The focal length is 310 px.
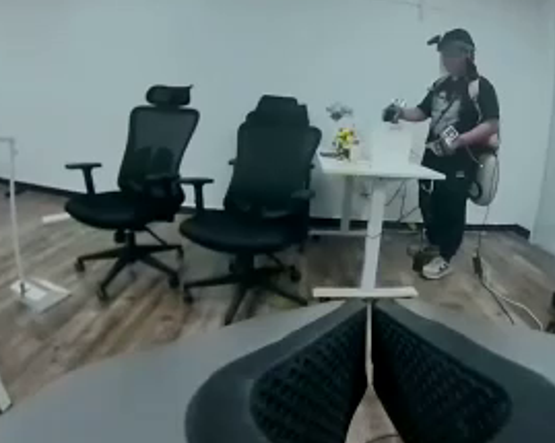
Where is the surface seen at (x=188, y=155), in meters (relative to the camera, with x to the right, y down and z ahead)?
(-0.800, -0.560, 2.790)

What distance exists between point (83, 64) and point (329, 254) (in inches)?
110.38

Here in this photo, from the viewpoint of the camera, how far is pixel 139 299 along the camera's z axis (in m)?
1.665

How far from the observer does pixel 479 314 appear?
4.887ft

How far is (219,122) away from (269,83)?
54.7cm

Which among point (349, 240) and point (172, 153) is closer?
point (172, 153)

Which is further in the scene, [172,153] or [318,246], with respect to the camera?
[318,246]

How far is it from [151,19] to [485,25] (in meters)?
3.125

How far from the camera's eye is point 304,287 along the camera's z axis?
1.853 meters

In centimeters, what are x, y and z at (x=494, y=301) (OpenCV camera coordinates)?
(123.4, 54.5, 158.0)

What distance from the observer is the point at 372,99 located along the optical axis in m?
2.439

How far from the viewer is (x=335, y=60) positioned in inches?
93.64

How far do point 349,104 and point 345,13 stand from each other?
32.26 inches

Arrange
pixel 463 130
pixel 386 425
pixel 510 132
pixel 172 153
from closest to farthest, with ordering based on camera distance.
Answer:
pixel 386 425 < pixel 463 130 < pixel 172 153 < pixel 510 132

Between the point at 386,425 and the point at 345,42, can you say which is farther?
the point at 345,42

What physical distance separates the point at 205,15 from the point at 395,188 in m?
2.320

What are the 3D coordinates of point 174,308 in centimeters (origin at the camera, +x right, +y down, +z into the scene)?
(-51.9, 43.7, 162.8)

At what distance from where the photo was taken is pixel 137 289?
69.18 inches

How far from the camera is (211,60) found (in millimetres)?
2504

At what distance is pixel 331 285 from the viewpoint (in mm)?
1865

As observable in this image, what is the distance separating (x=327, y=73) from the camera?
7.943 feet

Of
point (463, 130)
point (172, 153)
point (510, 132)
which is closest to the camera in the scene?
point (463, 130)

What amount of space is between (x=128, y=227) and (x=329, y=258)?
1274 mm
